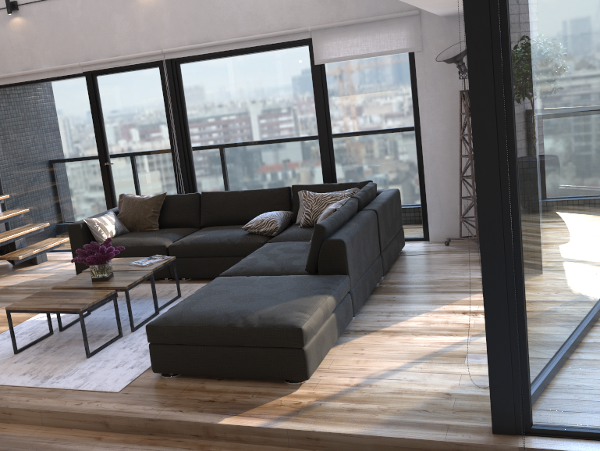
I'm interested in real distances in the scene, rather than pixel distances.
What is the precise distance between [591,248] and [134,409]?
2.44 metres

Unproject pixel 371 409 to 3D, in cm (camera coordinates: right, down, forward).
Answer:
(35, 91, 349)

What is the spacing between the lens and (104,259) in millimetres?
5130

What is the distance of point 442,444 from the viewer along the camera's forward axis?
10.3 ft

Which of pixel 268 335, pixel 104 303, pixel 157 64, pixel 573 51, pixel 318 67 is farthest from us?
pixel 157 64

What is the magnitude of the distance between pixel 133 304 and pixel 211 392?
6.73ft

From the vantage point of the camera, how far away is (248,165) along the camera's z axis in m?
7.22

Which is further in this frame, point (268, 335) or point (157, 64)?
point (157, 64)

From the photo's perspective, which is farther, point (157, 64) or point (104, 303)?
point (157, 64)

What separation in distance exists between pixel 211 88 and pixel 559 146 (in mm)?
4892

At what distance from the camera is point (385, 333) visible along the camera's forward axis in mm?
4485

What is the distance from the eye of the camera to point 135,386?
4.06 meters

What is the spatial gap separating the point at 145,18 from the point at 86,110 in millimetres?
1298

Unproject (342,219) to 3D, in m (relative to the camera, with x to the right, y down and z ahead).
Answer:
(0.30, -0.05, 5.02)

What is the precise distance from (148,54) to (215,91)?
81 cm

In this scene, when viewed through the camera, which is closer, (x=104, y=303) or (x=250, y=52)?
(x=104, y=303)

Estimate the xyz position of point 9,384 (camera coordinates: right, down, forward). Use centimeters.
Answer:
(-182, 100, 427)

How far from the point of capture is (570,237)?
289 centimetres

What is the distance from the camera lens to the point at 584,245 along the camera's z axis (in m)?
2.88

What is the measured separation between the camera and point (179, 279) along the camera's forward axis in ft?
20.7

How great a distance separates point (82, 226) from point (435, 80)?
3.57 metres

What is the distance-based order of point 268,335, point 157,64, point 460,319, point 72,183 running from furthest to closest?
point 72,183
point 157,64
point 460,319
point 268,335

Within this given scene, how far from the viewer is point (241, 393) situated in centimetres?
382
